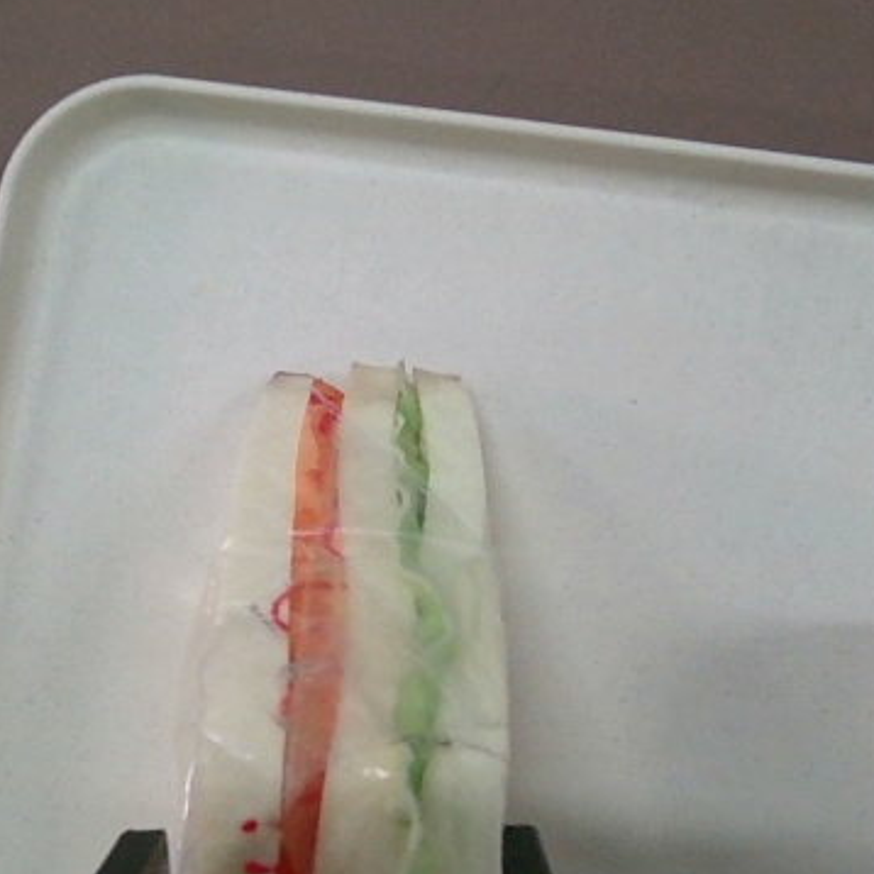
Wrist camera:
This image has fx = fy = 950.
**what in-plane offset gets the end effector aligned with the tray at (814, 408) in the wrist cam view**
right by 11.1 cm, then up by 6.8 cm

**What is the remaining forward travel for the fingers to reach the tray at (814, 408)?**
6.9 cm

